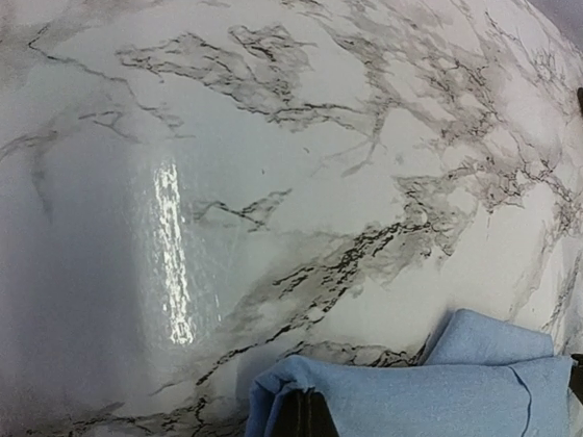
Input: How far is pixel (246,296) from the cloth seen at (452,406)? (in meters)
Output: ~0.110 m
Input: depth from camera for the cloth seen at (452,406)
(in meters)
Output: ~0.133 m
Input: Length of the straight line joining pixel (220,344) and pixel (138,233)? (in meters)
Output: ~0.042 m
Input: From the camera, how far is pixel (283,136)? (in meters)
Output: ~0.120 m
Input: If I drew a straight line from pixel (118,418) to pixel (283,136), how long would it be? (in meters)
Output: ~0.107 m
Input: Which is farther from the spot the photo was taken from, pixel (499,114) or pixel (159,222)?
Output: Pixel (499,114)
